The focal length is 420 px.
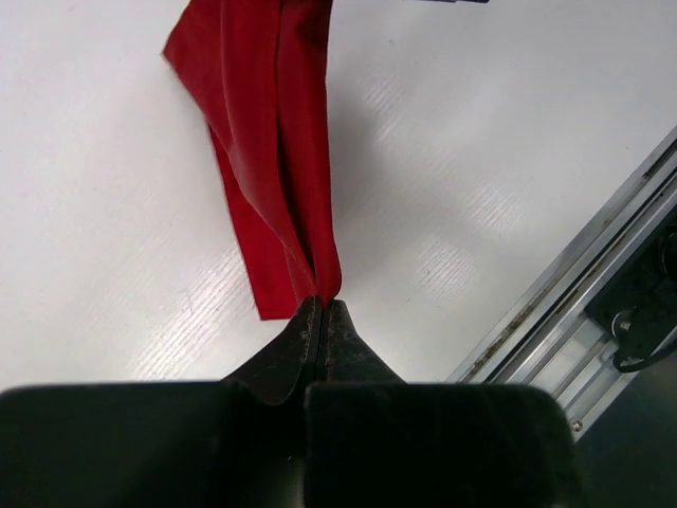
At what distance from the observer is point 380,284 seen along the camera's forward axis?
1.200 feet

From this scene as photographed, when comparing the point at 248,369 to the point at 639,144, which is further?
the point at 639,144

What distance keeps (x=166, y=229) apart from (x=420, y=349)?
0.246m

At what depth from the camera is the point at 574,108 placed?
0.369 metres

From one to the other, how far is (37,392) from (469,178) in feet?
1.215

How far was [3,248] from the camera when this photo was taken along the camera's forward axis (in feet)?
1.147

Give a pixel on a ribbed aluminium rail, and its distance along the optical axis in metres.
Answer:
[561,307], 0.380 metres

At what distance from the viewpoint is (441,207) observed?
1.203 feet

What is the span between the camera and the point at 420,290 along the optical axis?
36.8 centimetres

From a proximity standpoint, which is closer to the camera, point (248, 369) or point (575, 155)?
point (248, 369)

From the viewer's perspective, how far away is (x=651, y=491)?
1.262ft

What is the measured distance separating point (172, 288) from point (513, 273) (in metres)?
0.302

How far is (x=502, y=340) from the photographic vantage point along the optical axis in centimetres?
37.6

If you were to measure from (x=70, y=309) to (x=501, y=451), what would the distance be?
1.336 ft

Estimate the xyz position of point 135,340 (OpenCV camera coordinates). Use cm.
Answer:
(-17.9, 7.0, 35.7)

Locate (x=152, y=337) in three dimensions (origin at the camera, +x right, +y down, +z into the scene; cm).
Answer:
(-16.4, 6.7, 35.8)

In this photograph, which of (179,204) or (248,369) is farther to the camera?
(179,204)

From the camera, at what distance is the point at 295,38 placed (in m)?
0.175
